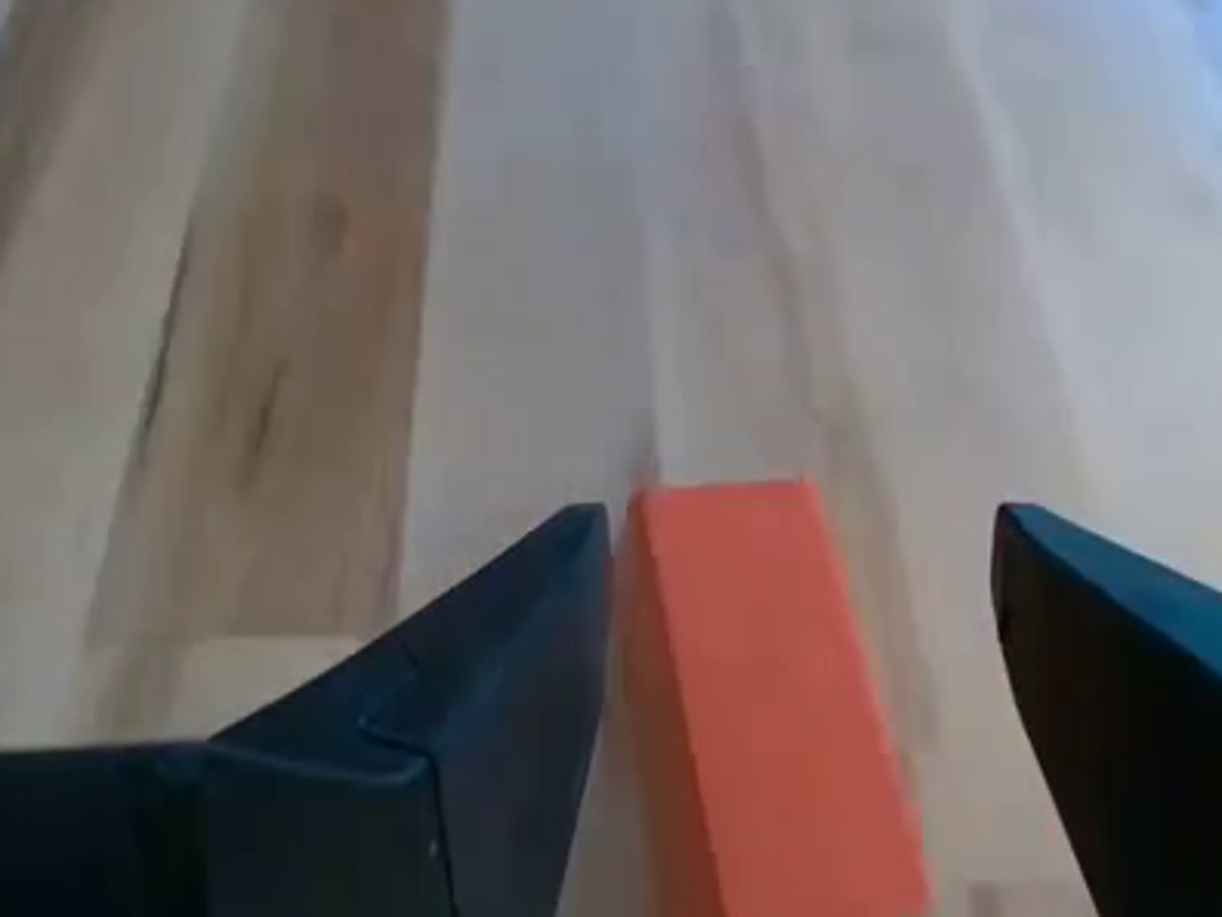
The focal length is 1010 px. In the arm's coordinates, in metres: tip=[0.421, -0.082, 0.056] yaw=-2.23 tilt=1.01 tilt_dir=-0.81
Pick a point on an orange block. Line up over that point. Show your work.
Orange block: pixel (785, 844)
Going straight down, the gripper lands at: (750, 641)
Gap right in the image: about 0.003 m
Gap up in the image: about -0.025 m
Image right, in the arm's axes = (cos(yaw), sin(yaw)) = (cos(-2.23), sin(-2.23)) = (-0.612, -0.790)
Image up, in the arm's axes = (-sin(yaw), cos(yaw)) = (0.790, -0.612)
Move = gap right * image right + gap up * image up = 0.003 * (-0.612, -0.790) + (-0.025) * (0.790, -0.612) = (-0.022, 0.013) m
New position = tip + move = (0.421, -0.082) + (-0.022, 0.013) = (0.399, -0.069) m
Distance to move = sqrt((-0.022)^2 + 0.013^2) = 0.026 m
Already lined up (within 0.02 m)? 0.026 >= 0.02, so no
